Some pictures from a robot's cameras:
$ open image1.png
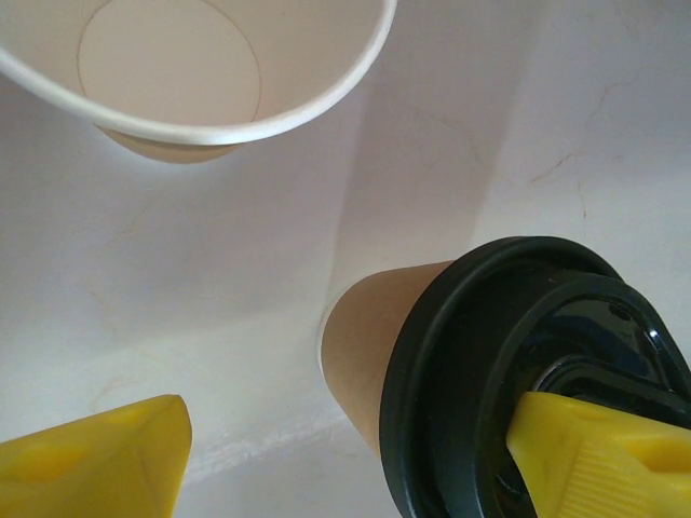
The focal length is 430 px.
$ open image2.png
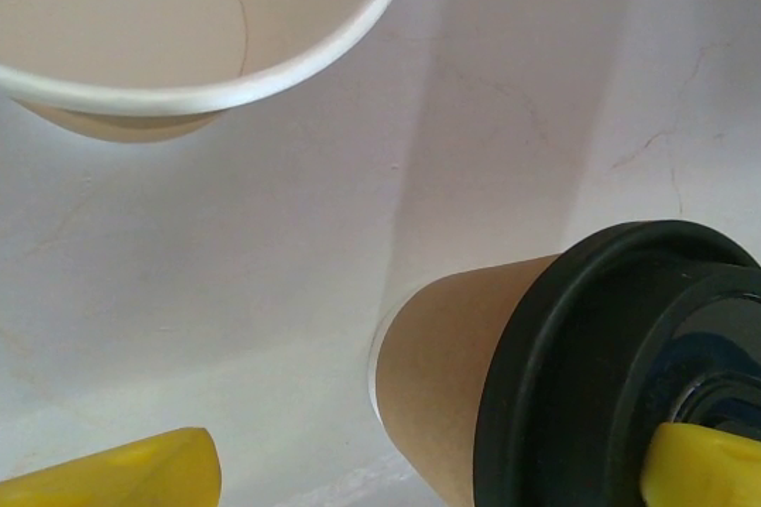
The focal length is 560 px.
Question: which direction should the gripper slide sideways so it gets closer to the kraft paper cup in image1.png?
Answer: Left.

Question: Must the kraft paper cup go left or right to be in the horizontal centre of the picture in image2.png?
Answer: Right.

